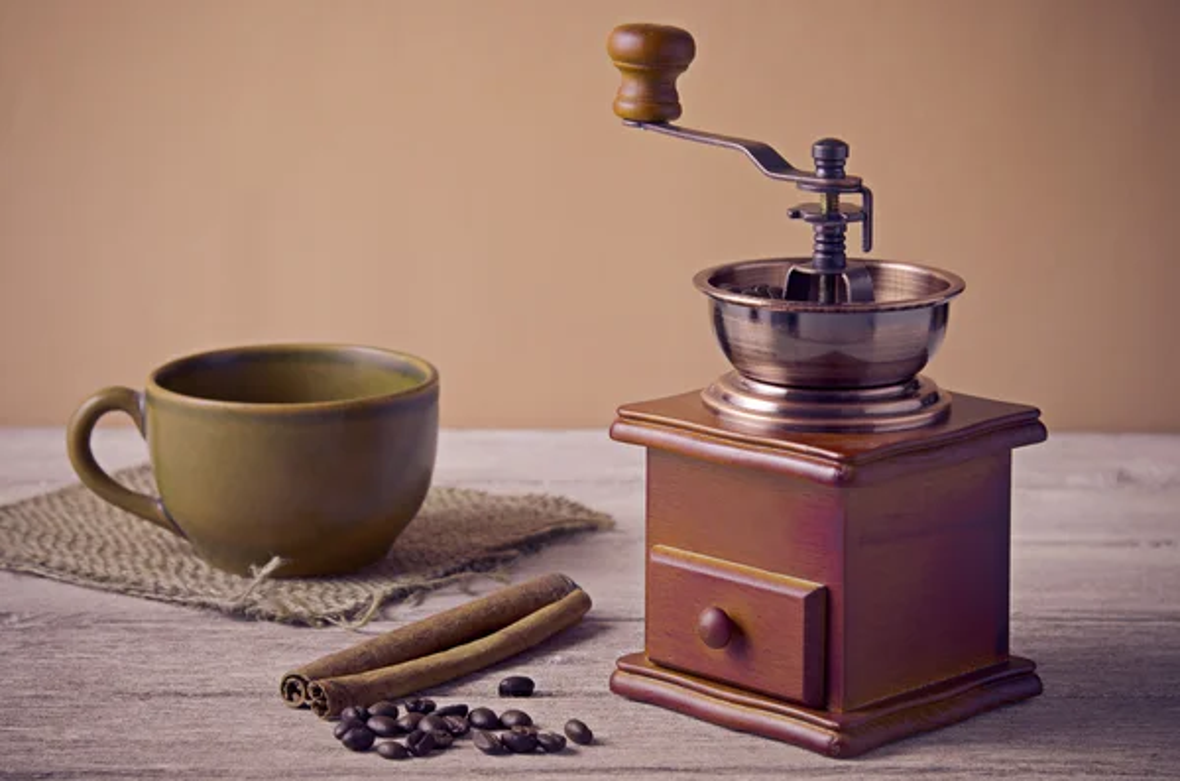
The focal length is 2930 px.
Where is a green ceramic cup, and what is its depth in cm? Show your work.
Location: (280, 451)
Edges: (71, 455), (433, 451)
Apparent size = sqrt((433 - 71)**2 + (455 - 451)**2) = 362 px
Physical size ~ 11.4 cm
Depth = focal length * physical size / apparent size = 2930 * 11.4 / 362 = 92.3 cm
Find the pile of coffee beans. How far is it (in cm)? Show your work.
Location: (453, 726)
Edges: (333, 728), (587, 726)
Apparent size = sqrt((587 - 333)**2 + (728 - 726)**2) = 254 px
Physical size ~ 7.0 cm
Depth = focal length * physical size / apparent size = 2930 * 7.0 / 254 = 80.7 cm
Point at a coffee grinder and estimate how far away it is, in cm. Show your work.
Location: (821, 484)
Edges: (679, 30), (868, 744)
Apparent size = sqrt((868 - 679)**2 + (744 - 30)**2) = 739 px
Physical size ~ 20.4 cm
Depth = focal length * physical size / apparent size = 2930 * 20.4 / 739 = 80.9 cm
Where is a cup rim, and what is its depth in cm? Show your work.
Location: (295, 406)
Edges: (148, 384), (437, 376)
Apparent size = sqrt((437 - 148)**2 + (384 - 376)**2) = 289 px
Physical size ~ 9.2 cm
Depth = focal length * physical size / apparent size = 2930 * 9.2 / 289 = 93.3 cm
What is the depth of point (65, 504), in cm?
102.6
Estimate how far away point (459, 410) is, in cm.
124.1
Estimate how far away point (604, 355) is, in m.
1.223
